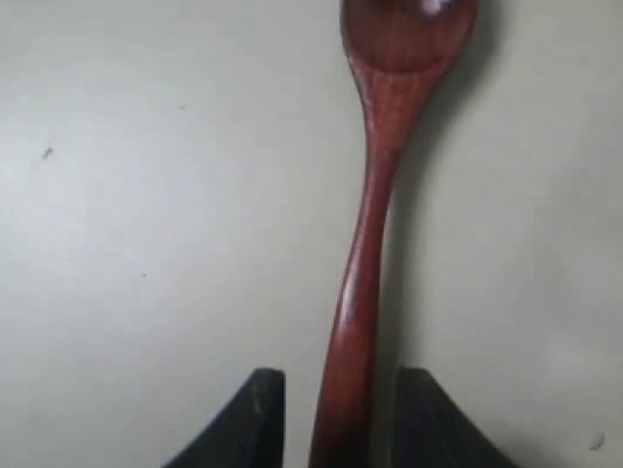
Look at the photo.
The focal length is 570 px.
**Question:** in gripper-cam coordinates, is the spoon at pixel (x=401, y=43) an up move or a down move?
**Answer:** Up

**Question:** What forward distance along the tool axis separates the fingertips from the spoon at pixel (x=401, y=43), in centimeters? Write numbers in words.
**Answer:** Seven centimetres

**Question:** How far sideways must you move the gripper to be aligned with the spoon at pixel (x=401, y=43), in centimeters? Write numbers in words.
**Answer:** Right by two centimetres

